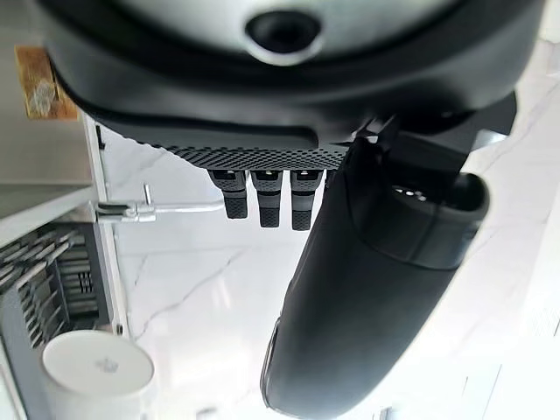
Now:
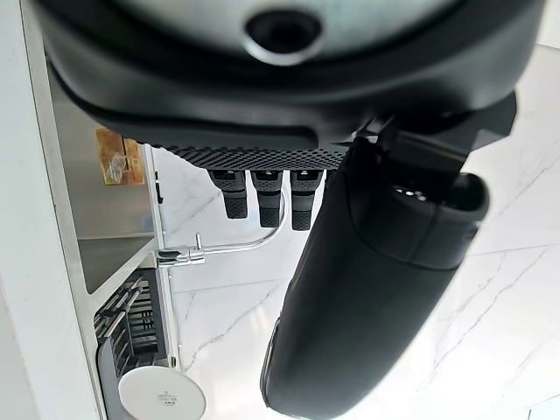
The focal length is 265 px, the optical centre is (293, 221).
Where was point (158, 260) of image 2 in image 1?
[98, 213]
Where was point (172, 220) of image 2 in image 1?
[118, 173]
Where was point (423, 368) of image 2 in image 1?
hidden
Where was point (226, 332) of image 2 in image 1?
[183, 300]
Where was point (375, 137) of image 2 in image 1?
on the gripper
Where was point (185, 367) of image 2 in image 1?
[134, 337]
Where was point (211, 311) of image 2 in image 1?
[166, 277]
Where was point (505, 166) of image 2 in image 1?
hidden
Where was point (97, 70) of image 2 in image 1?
on the gripper
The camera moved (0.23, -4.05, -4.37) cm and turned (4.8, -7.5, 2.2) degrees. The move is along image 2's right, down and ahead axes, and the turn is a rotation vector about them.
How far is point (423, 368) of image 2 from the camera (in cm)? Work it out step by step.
Match in image 1: hidden, so can't triangulate
Estimated depth ≈ 91.3 cm
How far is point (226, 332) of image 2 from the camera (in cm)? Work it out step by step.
Match in image 1: (183, 300)
Lens distortion: small
With the camera's turn undone = (183, 300) rotated by (-4.8, 7.5, -2.2) degrees = (223, 324)
Parallax in y = 324 - 332 = -8 px, too small to triangulate
Estimated depth ≈ 78.3 cm
